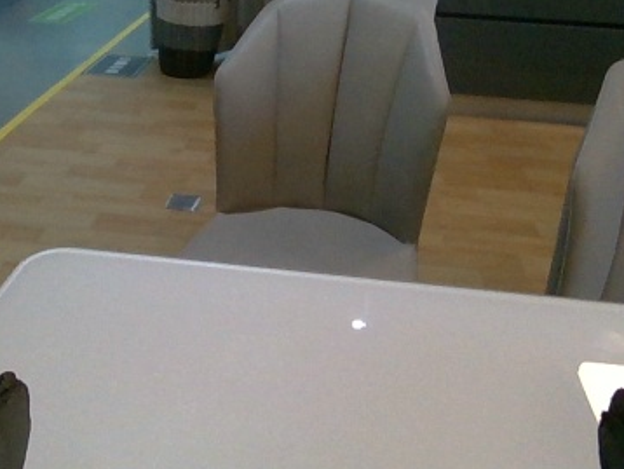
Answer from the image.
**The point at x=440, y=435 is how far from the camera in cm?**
It's roughly 57.7 cm from the lens.

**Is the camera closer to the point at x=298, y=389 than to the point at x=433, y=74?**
yes

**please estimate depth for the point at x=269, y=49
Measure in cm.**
Maybe 113.4 cm.

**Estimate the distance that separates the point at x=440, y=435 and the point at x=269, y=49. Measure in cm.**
~74.5 cm

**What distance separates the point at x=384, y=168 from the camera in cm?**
About 117.1 cm from the camera.

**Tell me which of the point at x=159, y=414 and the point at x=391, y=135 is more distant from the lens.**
The point at x=391, y=135 sits farther back.

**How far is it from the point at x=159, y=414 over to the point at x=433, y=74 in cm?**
Close to 72.0 cm.

